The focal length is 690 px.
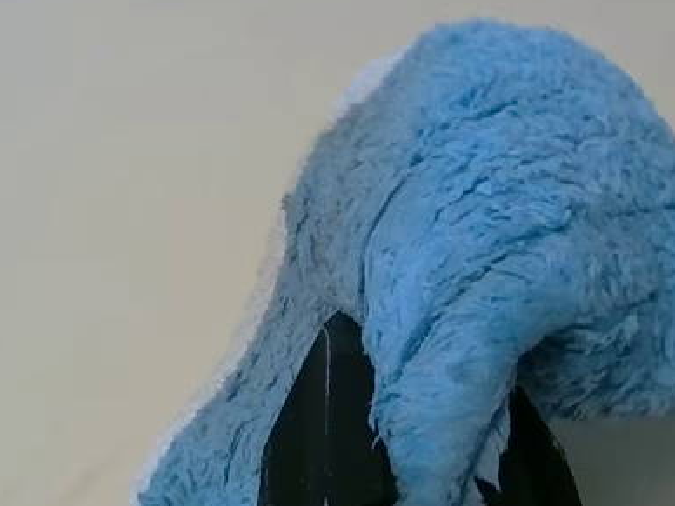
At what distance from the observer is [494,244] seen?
91mm

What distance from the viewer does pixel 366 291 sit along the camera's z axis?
103 mm

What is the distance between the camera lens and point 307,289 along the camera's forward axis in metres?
0.117

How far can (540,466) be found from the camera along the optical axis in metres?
0.084

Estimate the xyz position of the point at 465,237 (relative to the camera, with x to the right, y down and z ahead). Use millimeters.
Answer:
(17, -2, 92)

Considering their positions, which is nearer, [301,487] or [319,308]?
[301,487]

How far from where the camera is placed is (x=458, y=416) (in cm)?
8.5

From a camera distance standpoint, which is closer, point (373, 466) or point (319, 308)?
point (373, 466)

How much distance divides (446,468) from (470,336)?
17 millimetres

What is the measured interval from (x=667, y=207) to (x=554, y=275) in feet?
0.077

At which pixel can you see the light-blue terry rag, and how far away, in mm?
(526, 221), 91 mm

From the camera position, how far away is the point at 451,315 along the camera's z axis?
0.089 metres

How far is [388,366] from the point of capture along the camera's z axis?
92 millimetres

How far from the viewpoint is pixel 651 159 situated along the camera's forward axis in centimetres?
9.8

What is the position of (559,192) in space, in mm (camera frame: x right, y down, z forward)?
(30, -8, 92)
